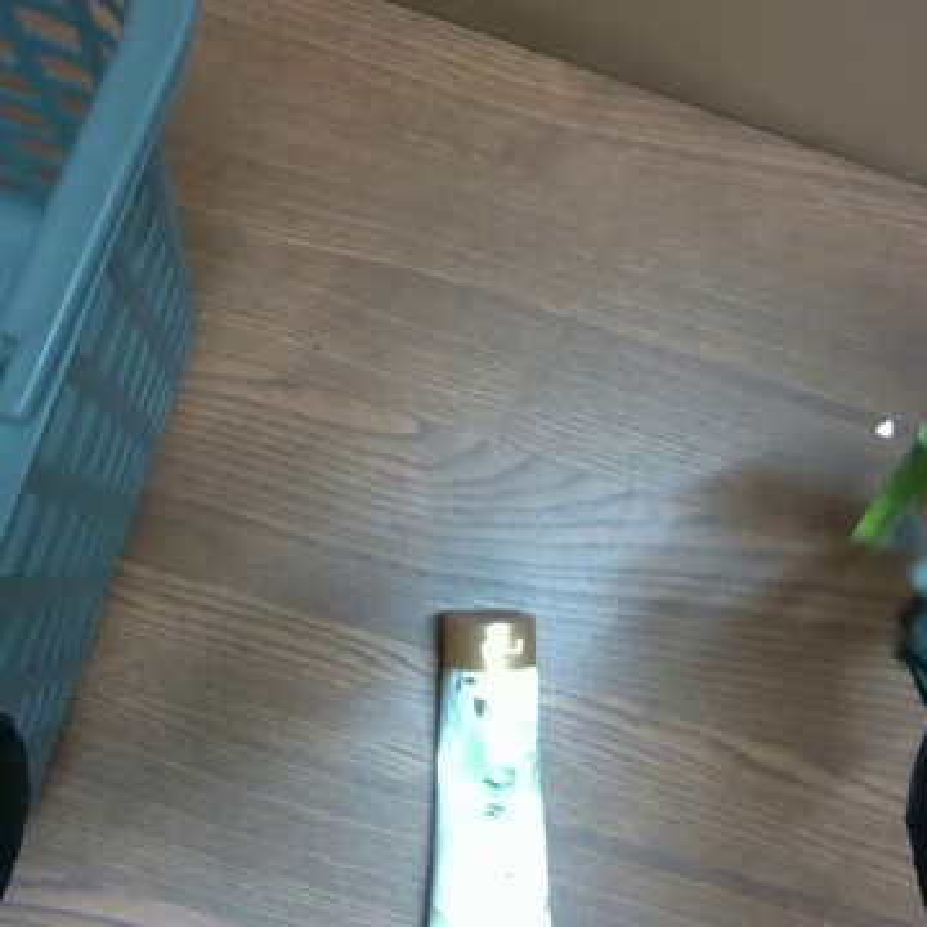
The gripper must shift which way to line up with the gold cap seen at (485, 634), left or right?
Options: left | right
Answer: right
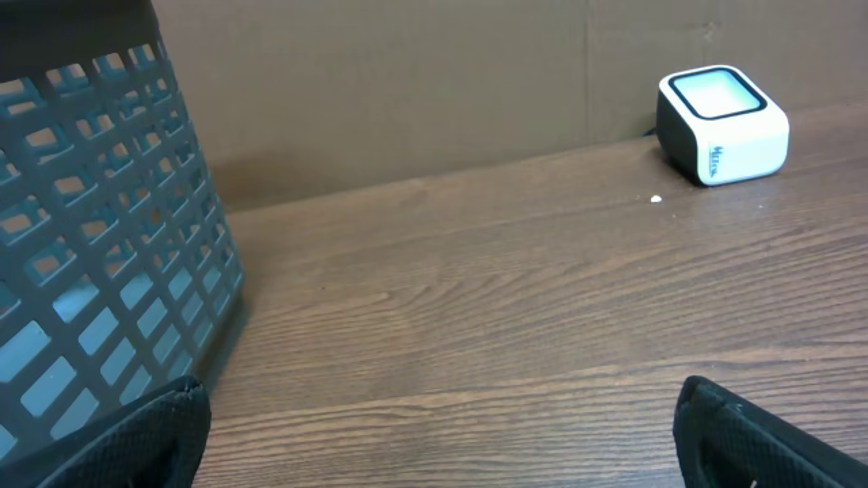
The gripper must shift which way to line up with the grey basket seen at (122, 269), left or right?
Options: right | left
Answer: left
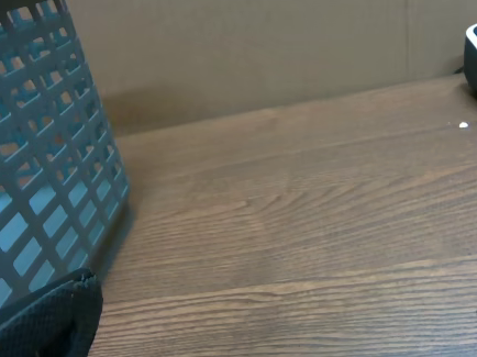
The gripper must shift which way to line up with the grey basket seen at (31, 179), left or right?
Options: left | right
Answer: left
